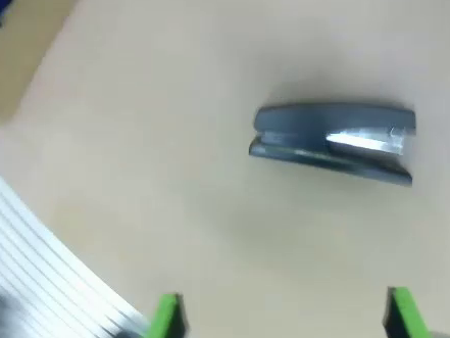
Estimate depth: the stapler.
25.2 centimeters
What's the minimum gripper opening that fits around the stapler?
4.9 centimeters
